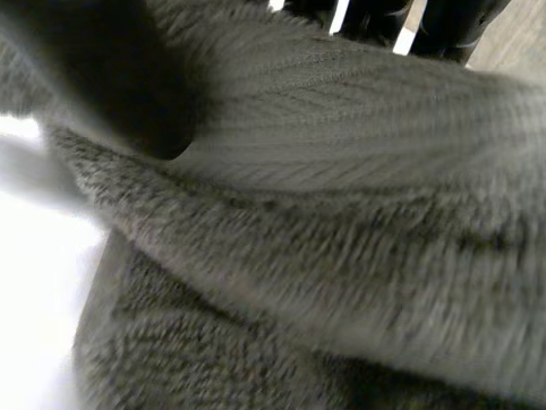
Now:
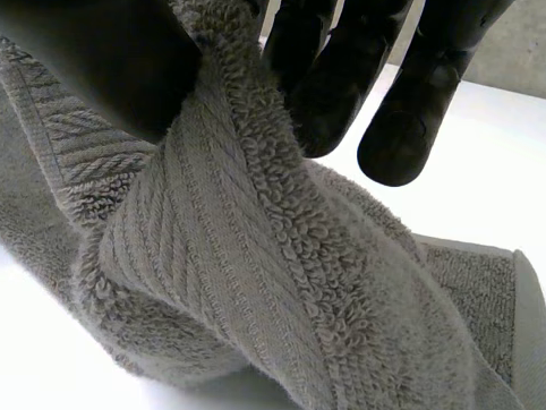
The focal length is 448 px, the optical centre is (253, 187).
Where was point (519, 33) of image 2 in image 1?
out of view
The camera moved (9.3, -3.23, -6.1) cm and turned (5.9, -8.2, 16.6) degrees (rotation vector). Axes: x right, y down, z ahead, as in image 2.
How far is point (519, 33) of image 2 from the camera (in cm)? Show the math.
Same point in image 1: out of view, so can't triangulate
Depth by eye ≈ 58.9 cm
